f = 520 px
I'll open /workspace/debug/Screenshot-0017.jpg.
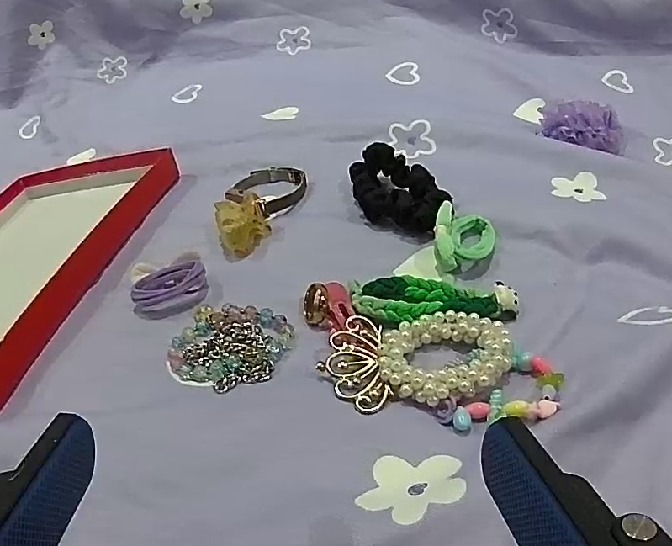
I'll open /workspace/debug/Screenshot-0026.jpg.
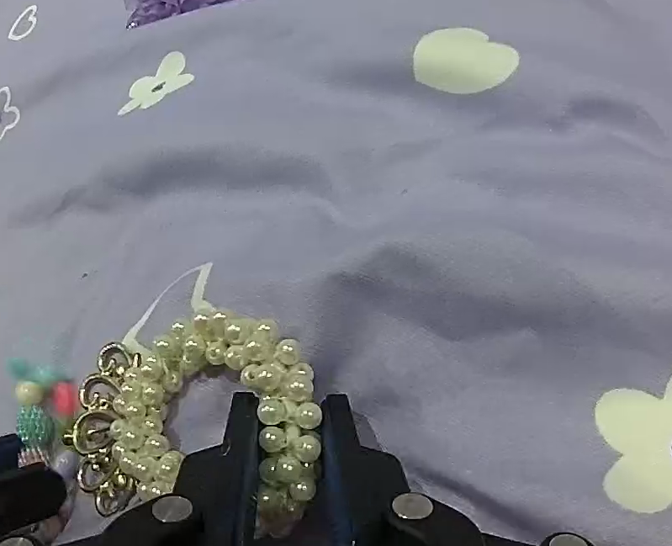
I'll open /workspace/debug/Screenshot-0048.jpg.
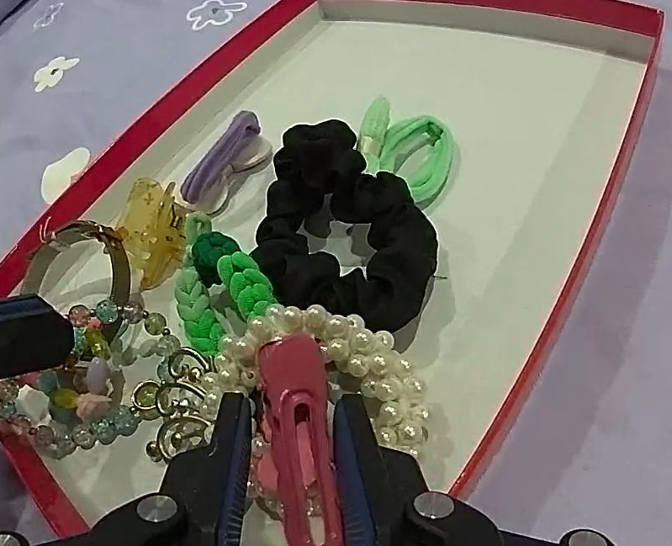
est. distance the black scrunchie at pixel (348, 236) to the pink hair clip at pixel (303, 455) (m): 0.085
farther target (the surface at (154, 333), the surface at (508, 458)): surface at (154, 333)
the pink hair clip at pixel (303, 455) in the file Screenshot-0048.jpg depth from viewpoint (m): 0.116
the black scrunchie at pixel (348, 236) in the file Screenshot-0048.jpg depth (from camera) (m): 0.180
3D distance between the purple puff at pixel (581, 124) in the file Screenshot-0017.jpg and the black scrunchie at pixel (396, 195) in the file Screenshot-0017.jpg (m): 0.182
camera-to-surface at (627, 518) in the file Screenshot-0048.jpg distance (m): 0.107
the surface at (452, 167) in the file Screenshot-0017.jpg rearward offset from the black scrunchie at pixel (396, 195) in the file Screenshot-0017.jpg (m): 0.056
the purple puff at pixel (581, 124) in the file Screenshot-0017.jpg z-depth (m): 0.377
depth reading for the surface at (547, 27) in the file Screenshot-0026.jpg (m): 0.162
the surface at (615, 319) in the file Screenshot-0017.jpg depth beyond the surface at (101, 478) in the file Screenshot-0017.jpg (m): 0.044
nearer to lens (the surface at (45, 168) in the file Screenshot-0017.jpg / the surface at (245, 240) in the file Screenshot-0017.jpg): surface at (245, 240) in the file Screenshot-0017.jpg
